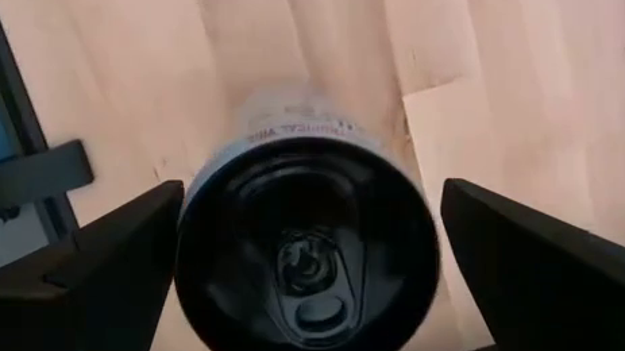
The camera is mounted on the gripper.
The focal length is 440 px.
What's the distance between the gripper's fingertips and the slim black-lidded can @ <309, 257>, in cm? Roughly 2.3 centimeters
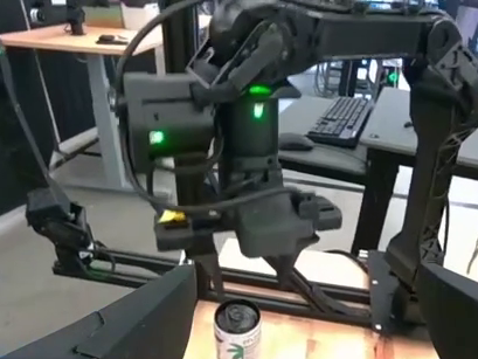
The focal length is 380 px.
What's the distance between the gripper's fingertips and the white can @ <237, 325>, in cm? Roughly 35.1 centimeters
